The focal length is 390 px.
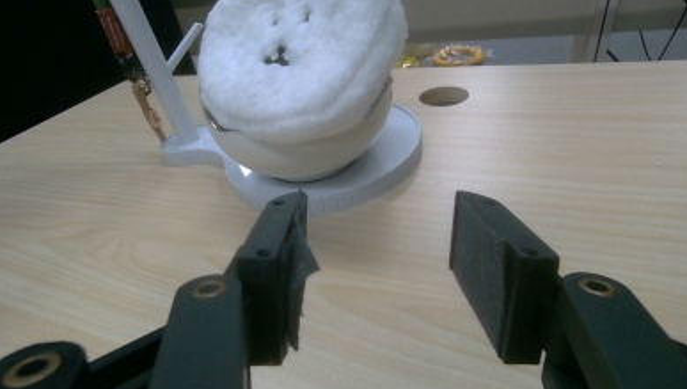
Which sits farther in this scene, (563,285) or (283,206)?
(283,206)

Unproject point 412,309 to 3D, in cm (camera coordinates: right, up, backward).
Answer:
(3.5, -5.9, -19.7)

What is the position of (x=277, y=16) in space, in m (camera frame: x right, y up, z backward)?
(-0.040, 0.109, -0.237)

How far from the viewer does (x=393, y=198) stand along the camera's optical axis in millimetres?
273

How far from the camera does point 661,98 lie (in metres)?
0.321

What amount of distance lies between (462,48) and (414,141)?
207.4 centimetres

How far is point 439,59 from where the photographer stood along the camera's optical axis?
2110 millimetres

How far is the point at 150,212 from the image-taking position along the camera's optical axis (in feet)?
1.030

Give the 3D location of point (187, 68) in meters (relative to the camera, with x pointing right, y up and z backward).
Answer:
(-0.563, 0.455, -1.389)

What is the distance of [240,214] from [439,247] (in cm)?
14.9

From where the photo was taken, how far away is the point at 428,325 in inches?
7.40

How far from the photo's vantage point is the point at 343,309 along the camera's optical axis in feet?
0.671

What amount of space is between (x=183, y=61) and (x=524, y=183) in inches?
54.79

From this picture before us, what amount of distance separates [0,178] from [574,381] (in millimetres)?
543

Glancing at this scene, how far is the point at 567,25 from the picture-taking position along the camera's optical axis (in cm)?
132.2

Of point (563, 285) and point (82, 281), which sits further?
point (82, 281)

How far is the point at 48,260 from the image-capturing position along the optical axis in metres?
0.285

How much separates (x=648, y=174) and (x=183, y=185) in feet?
1.149

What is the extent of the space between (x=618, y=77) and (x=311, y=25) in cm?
31.9

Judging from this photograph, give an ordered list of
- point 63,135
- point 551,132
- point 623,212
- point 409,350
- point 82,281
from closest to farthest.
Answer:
point 409,350
point 623,212
point 82,281
point 551,132
point 63,135

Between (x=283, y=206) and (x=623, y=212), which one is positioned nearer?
(x=283, y=206)

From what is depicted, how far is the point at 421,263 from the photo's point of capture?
0.220m

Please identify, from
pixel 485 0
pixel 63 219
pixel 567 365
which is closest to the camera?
pixel 567 365
